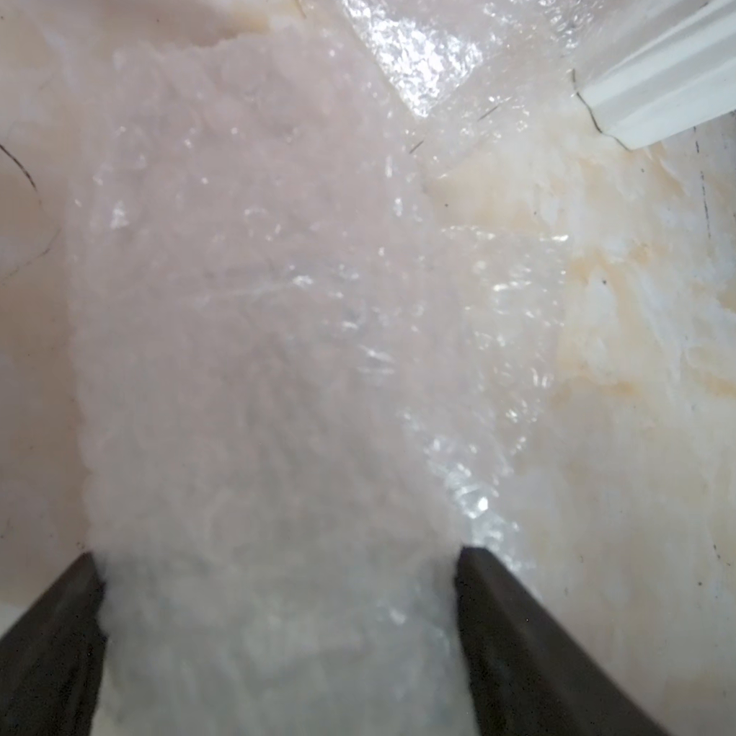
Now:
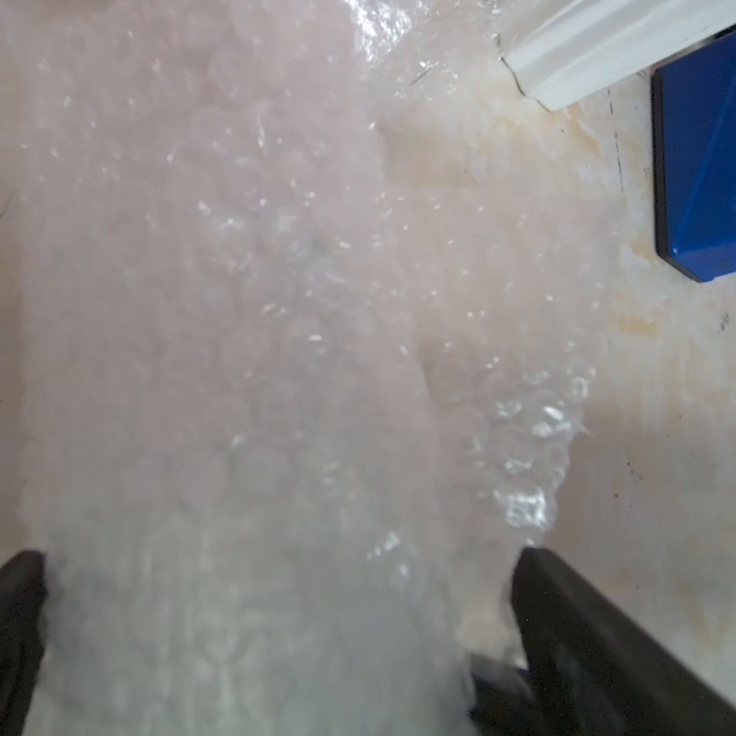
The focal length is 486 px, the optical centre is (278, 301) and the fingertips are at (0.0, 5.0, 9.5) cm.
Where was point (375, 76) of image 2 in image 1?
[440, 112]
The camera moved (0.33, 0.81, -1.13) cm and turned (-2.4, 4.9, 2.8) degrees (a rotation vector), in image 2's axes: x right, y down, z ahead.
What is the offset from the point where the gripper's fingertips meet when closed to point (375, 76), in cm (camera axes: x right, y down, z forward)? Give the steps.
Match in image 1: (440, 112)
Lens distortion: small
Corrected for the turn = (440, 112) rotated by (2.4, -4.9, -2.8) degrees = (388, 86)
Disparity in x = 388 − 375 = 13 px
Pixels from centre = 388 − 278 = 110 px
Depth = (focal length × move right − pixels from centre × move ahead) / disparity = (486 × 0.33 − 110 × (-1.13)) / 13 = (160.38 − (-124.3)) / 13 = 284.68 / 13 = 21.9 cm
Right of the camera ≈ 4.4 cm
Down from the camera ≈ -9.5 cm
From the fingertips = (right, down, depth) − fingertips = (4.4, -9.5, 21.9) − (0.0, 5.0, 9.5) = (4.4, -14.5, 12.4) cm
Would closing now pinch that exact spot? no
